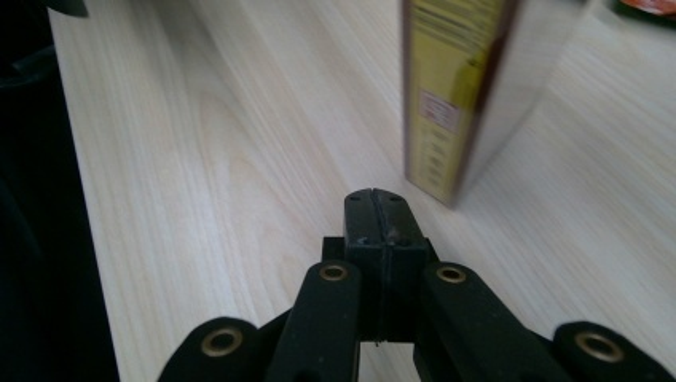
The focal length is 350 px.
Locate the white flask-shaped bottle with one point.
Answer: I can't answer that: there isn't a white flask-shaped bottle in the photo.
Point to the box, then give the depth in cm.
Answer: (463, 96), 8 cm
